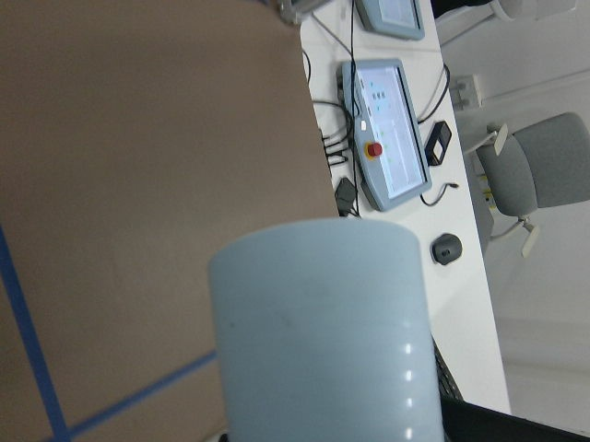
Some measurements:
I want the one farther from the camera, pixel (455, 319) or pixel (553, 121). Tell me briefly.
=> Given pixel (455, 319) and pixel (553, 121), the farther one from the lens is pixel (553, 121).
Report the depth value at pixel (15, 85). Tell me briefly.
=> The range from the camera to pixel (15, 85) is 0.340 meters.
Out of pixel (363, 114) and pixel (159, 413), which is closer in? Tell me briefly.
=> Between pixel (159, 413) and pixel (363, 114), the nearer to the camera turns out to be pixel (159, 413).
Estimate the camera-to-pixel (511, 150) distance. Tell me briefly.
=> The camera is separated from pixel (511, 150) by 1.887 meters.
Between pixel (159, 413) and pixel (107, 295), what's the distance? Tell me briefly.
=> The distance of pixel (159, 413) from pixel (107, 295) is about 0.124 meters.
